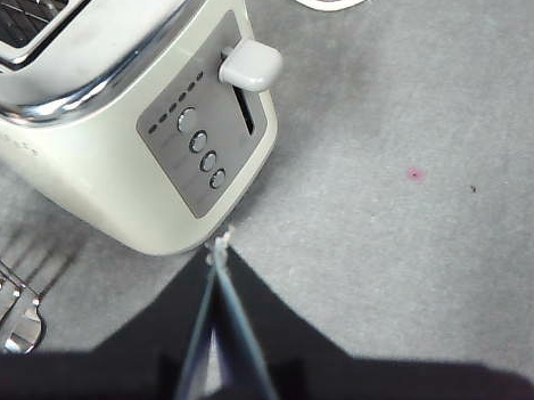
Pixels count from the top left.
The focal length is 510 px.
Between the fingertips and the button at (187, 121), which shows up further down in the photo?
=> the fingertips
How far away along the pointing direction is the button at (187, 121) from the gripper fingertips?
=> approx. 14.4cm
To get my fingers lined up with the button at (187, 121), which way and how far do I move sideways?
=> 2.0cm left
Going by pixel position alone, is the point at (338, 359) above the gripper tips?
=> no
